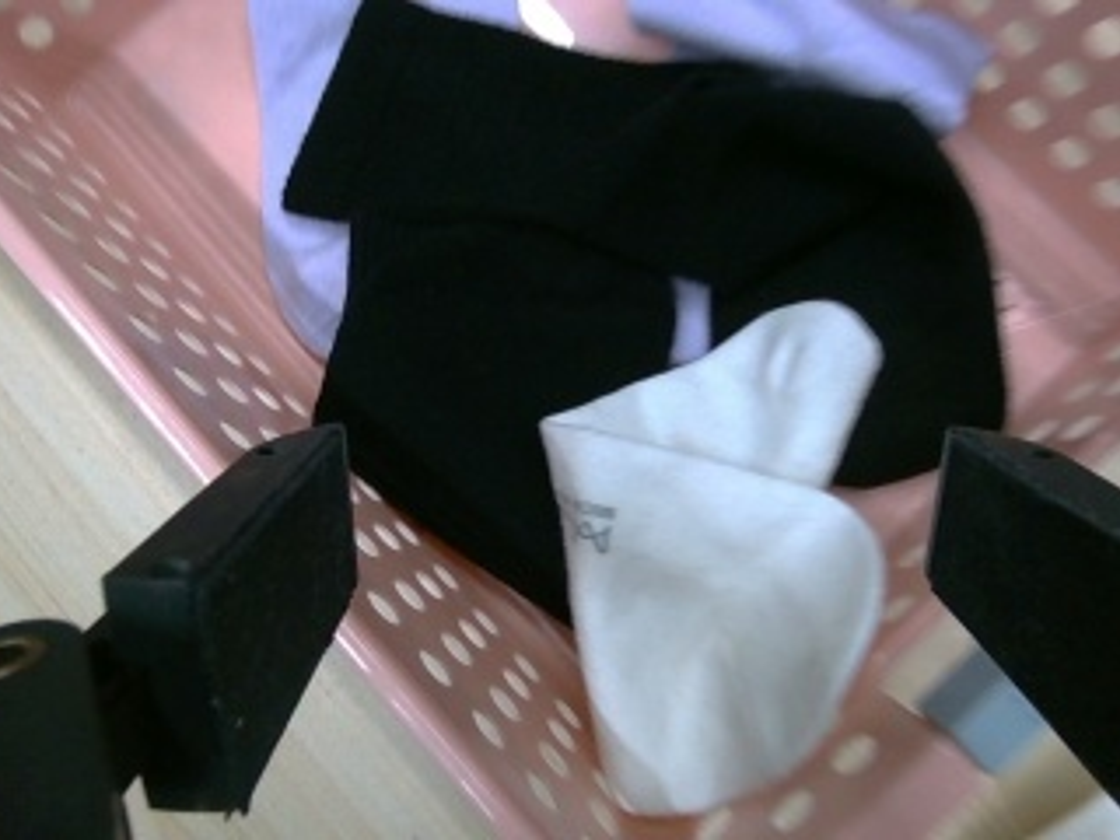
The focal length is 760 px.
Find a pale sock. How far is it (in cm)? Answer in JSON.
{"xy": [813, 36], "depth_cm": 19.9}
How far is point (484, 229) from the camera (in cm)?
19.4
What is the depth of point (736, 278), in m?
0.201
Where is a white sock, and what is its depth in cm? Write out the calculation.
Location: (729, 540)
Edges: (563, 551), (878, 546)
Size in the image = √((878 − 563)² + (551 − 546)²) = 315 px
Physical size ≈ 6.7 cm
Distance = focal length × physical size ÷ size in the image = 760 × 6.7 ÷ 315 = 16.2 cm
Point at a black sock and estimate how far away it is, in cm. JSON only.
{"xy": [624, 278], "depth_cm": 19.8}
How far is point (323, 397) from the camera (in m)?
0.185
